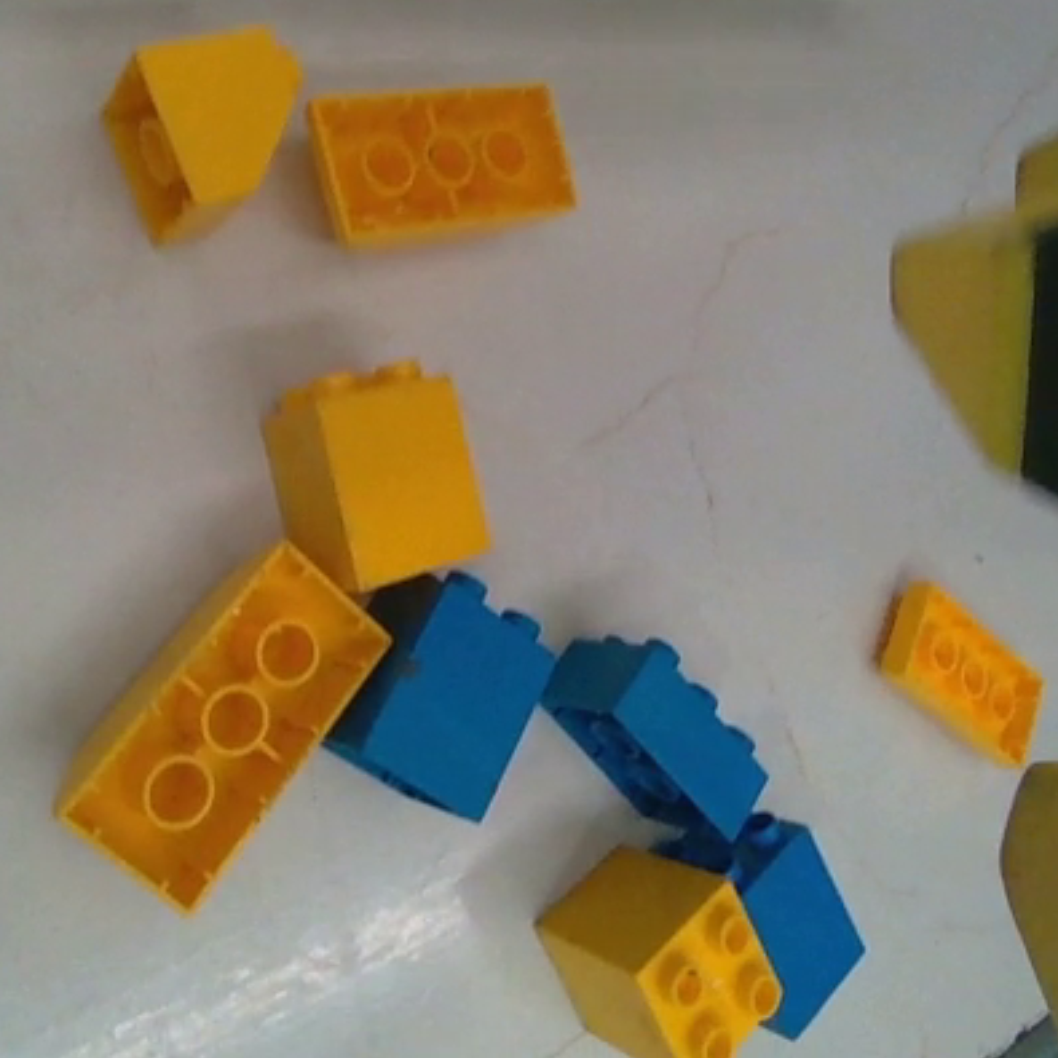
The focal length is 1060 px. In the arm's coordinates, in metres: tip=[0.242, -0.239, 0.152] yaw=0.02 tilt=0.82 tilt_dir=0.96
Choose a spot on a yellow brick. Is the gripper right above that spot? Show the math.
Yellow brick: at (194, 753)
Going straight down, the gripper lands at: (132, 723)
Gap right in the picture ≈ 0.012 m
Gap up in the picture ≈ -0.006 m
Picture right, in the arm's axes = (cos(yaw), sin(yaw)) = (cos(0.02), sin(0.02)) = (1.000, 0.020)
Picture up, in the arm's axes = (-sin(yaw), cos(yaw)) = (-0.020, 1.000)
Move = gap right × picture right + gap up × picture up = 0.012 × (1.000, 0.020) + (-0.006) × (-0.020, 1.000) = (0.012, -0.006) m
New position = tip + move = (0.242, -0.239) + (0.012, -0.006) = (0.254, -0.245) m
Length of the move = √(0.012² + (-0.006)²) = 0.013 m
Lined up (within 0.02 m)? 0.013 < 0.02, so yes
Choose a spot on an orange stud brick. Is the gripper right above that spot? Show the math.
Orange stud brick: at (944, 657)
Going straight down, the gripper lands at: (132, 723)
Gap right in the picture ≈ 0.247 m
Gap up in the picture ≈ 0.006 m
Picture right, in the arm's axes = (cos(yaw), sin(yaw)) = (cos(0.02), sin(0.02)) = (1.000, 0.020)
Picture up, in the arm's axes = (-sin(yaw), cos(yaw)) = (-0.020, 1.000)
Move = gap right × picture right + gap up × picture up = 0.247 × (1.000, 0.020) + 0.006 × (-0.020, 1.000) = (0.247, 0.011) m
New position = tip + move = (0.242, -0.239) + (0.247, 0.011) = (0.489, -0.228) m
Length of the move = √(0.247² + 0.011²) = 0.247 m
Lined up (within 0.02 m)? 0.247 ≥ 0.02, so no
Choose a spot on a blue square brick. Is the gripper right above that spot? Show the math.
Blue square brick: at (437, 724)
Going straight down, the gripper lands at: (132, 723)
Gap right in the picture ≈ 0.057 m
Gap up in the picture ≈ -0.002 m
Picture right, in the arm's axes = (cos(yaw), sin(yaw)) = (cos(0.02), sin(0.02)) = (1.000, 0.020)
Picture up, in the arm's axes = (-sin(yaw), cos(yaw)) = (-0.020, 1.000)
Move = gap right × picture right + gap up × picture up = 0.057 × (1.000, 0.020) + (-0.002) × (-0.020, 1.000) = (0.057, -0.001) m
New position = tip + move = (0.242, -0.239) + (0.057, -0.001) = (0.299, -0.240) m
Length of the move = √(0.057² + (-0.001)²) = 0.057 m
Lined up (within 0.02 m)? 0.057 ≥ 0.02, so no
